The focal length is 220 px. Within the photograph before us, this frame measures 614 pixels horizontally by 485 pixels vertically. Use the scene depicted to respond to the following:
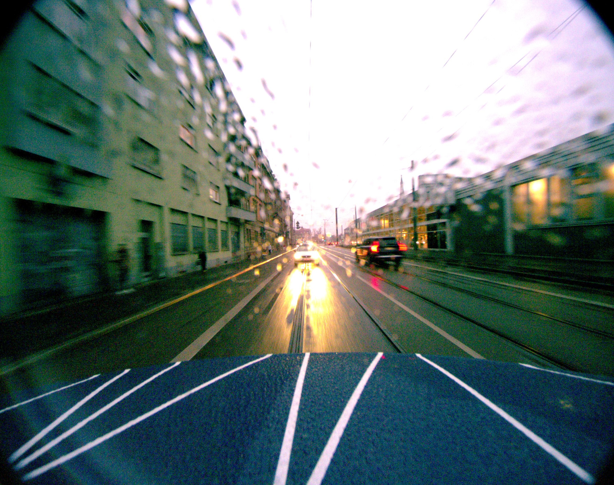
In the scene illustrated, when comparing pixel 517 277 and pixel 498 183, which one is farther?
pixel 498 183

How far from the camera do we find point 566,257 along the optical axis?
11.0 metres

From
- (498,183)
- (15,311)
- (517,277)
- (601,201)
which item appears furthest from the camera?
(498,183)

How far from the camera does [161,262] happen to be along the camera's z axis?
400 inches

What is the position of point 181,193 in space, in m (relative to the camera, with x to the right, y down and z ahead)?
(-7.05, -2.86, 11.97)

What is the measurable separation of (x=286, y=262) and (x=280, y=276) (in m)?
7.60

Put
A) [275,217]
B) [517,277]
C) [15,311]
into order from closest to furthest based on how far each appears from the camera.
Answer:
[15,311]
[517,277]
[275,217]

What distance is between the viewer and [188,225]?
12877 millimetres

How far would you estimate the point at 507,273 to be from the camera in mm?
8527

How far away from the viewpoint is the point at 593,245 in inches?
390

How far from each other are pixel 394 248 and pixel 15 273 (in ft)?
41.7

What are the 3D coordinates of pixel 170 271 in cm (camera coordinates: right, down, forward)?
(-688, 131, 1076)

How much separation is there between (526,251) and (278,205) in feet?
145

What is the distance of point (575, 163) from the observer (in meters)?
10.4

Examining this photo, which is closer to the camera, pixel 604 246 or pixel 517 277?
pixel 517 277

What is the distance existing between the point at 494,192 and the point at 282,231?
45094mm

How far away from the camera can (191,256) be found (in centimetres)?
1280

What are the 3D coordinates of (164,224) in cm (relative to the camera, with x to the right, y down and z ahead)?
(-697, -101, 1047)

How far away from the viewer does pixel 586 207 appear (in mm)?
10219

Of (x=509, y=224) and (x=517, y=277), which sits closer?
(x=517, y=277)

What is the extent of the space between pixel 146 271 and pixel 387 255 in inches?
445

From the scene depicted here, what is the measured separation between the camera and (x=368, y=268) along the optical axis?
12.3 meters

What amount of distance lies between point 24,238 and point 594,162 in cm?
2092
